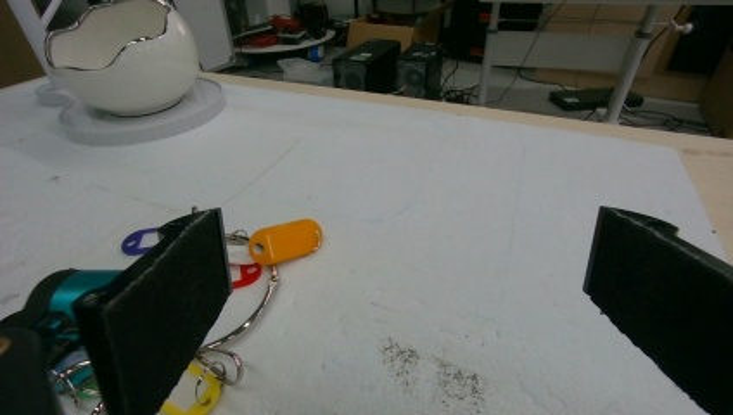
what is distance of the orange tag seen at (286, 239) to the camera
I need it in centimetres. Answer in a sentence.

The orange tag seen at (286, 239) has a depth from the camera of 22.4 centimetres.

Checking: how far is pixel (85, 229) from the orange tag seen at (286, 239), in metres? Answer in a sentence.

As the crow flies, pixel (85, 229) to the orange tag seen at (286, 239) is 0.154 metres.

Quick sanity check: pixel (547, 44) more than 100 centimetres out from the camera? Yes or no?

yes

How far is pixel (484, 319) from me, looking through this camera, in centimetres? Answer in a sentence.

The distance from the camera to pixel (484, 319) is 19.5 centimetres.

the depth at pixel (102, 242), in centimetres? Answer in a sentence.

The depth of pixel (102, 242) is 25.1 centimetres.

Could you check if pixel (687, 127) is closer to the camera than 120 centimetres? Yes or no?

no

